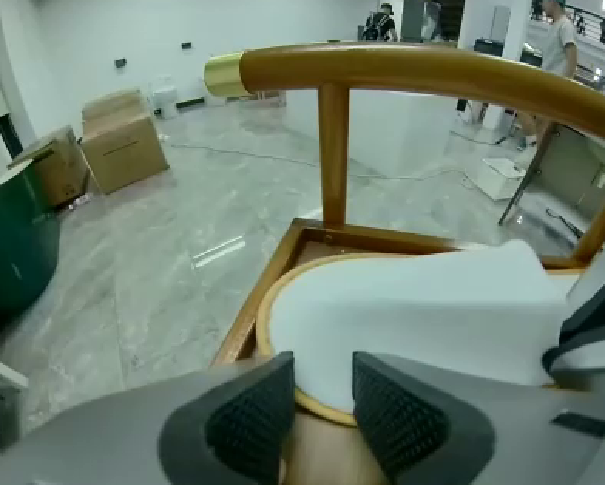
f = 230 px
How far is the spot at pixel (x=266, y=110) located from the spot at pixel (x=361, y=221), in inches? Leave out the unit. 103.6
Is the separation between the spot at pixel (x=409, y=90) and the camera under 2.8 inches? no
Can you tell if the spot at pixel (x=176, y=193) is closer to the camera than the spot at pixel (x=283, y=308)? no
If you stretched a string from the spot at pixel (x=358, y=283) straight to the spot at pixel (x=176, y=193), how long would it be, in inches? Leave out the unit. 64.7
